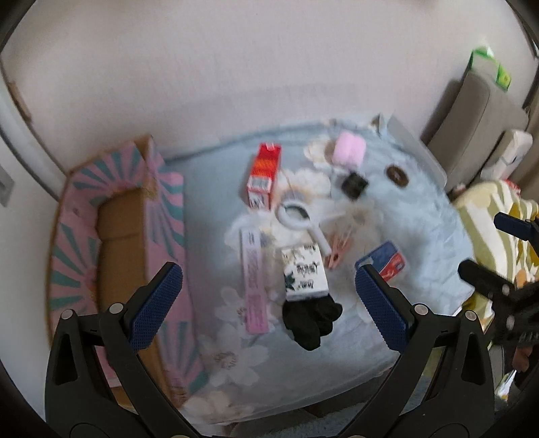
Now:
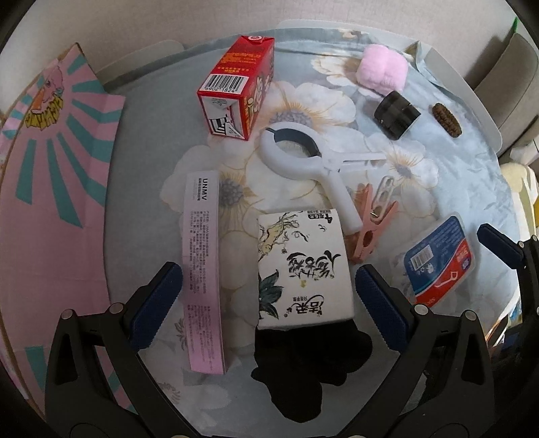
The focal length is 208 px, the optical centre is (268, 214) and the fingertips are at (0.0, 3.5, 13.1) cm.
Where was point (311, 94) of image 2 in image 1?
[304, 177]
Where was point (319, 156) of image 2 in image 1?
[309, 218]
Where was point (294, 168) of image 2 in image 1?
[296, 225]
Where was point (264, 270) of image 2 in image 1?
[286, 272]
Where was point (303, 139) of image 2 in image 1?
[300, 209]
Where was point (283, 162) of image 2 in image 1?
[290, 223]
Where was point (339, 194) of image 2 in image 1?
[319, 237]
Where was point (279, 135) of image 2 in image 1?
[287, 208]
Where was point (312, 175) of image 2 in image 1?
[305, 228]
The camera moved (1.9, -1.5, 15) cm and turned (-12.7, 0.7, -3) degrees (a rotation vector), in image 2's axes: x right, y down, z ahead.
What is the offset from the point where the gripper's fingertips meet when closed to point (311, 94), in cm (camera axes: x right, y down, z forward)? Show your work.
In image 1: (304, 177)
Lens distortion: too large to triangulate
Depth ≈ 18.1 cm
Right of the camera ≈ 4.4 cm
Down from the camera ≈ -12.1 cm
Offset = (right, down, depth) - fingertips = (4.4, -12.1, 18.1) - (0.0, 3.5, 13.1) = (4.4, -15.6, 5.0) cm
Between the fingers? no
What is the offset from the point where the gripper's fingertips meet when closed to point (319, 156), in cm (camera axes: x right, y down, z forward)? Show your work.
In image 1: (309, 218)
Lens distortion: too large to triangulate
Depth ≈ 14.5 cm
Right of the camera ≈ 3.8 cm
Down from the camera ≈ -4.3 cm
Offset = (right, down, depth) - fingertips = (3.8, -4.3, 14.5) - (0.0, 3.5, 13.1) = (3.8, -7.8, 1.4) cm
Between the fingers? no
